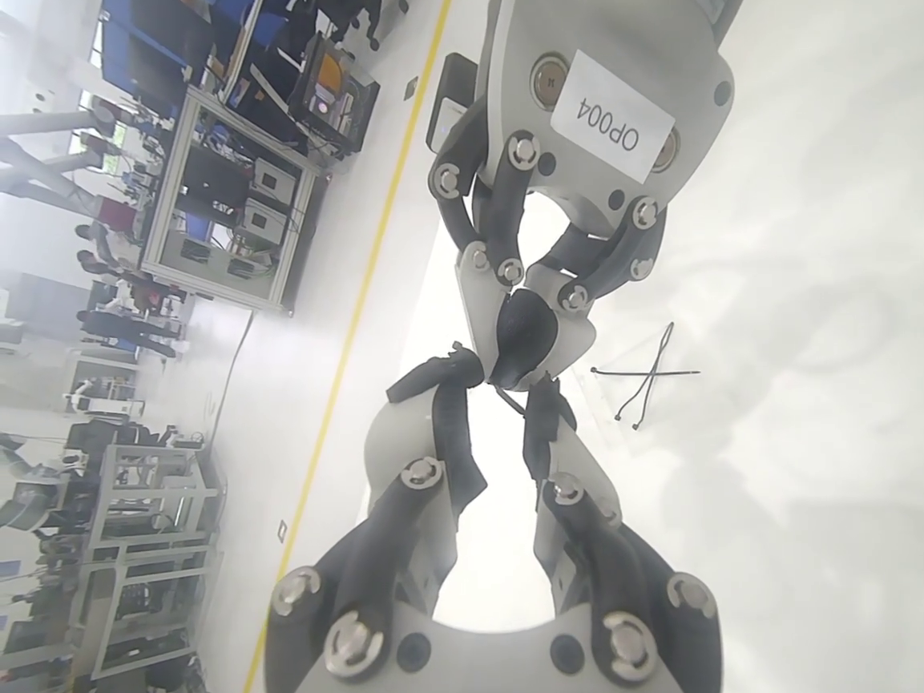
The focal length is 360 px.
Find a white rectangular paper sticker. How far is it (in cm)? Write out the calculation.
Location: (612, 125)
Opposite edges: (562, 87), (661, 150)
Apparent size = √((661 − 562)² + (150 − 87)²) = 117 px
Actual size ≈ 3.5 cm
Depth = focal length × actual size ÷ apparent size = 360 × 3.5 ÷ 117 = 10.8 cm
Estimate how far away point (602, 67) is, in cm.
9.7
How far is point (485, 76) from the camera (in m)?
0.109
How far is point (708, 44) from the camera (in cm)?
9.7
